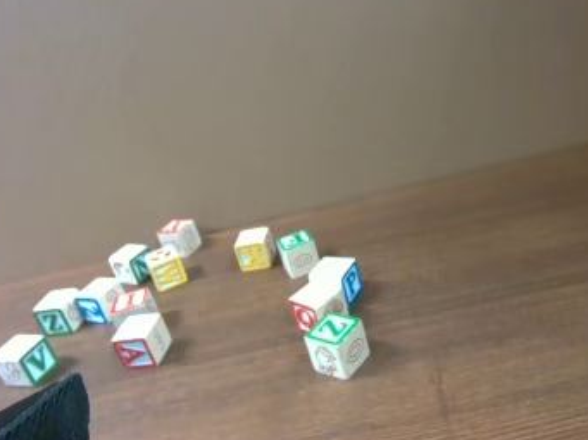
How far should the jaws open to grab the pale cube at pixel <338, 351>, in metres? 0.047 m.
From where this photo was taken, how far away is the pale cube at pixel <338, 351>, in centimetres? 37.1 cm.
